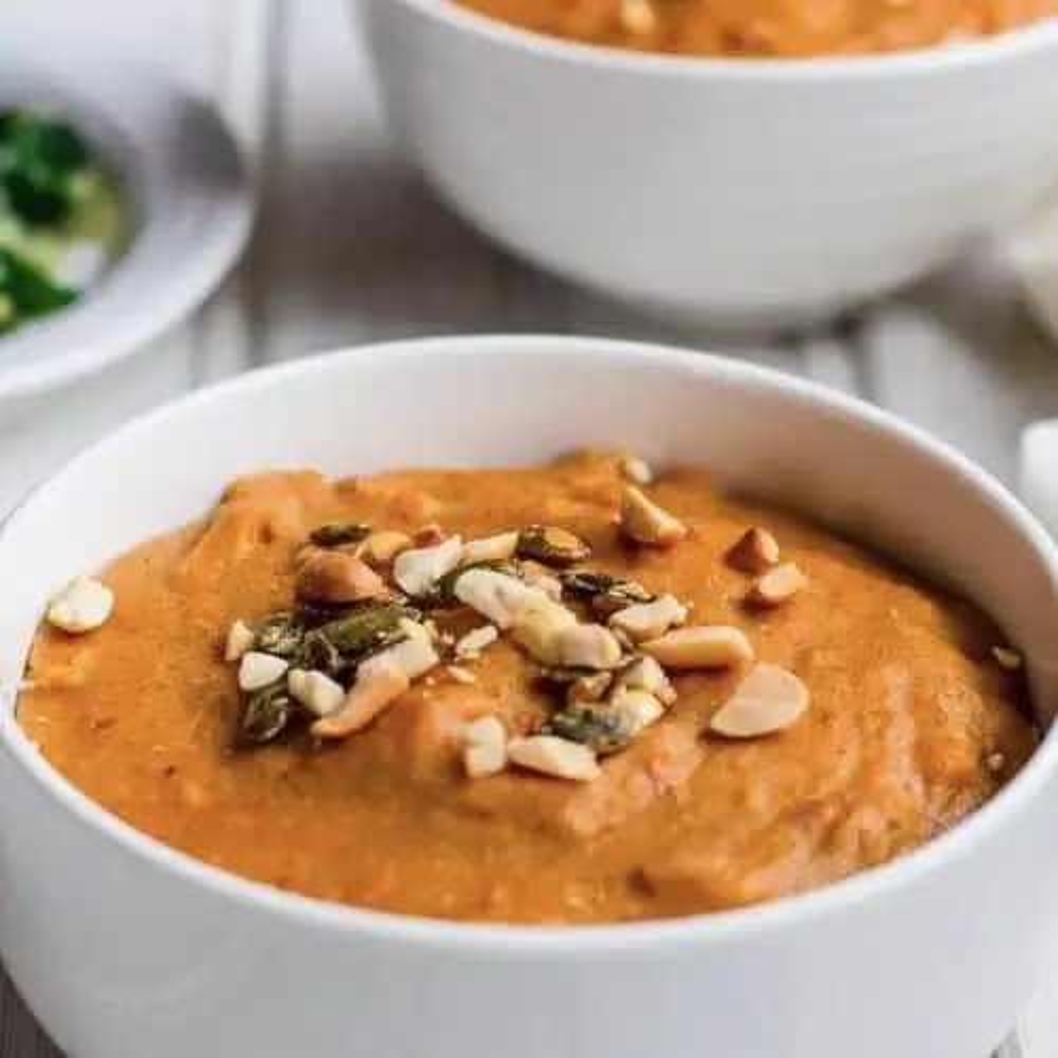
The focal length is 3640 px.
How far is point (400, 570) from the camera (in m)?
0.47
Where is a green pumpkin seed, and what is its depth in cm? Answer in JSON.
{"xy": [591, 728], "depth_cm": 43.1}
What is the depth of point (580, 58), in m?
0.58
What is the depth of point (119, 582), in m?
0.48
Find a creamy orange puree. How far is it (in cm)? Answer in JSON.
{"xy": [519, 826], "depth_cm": 42.2}
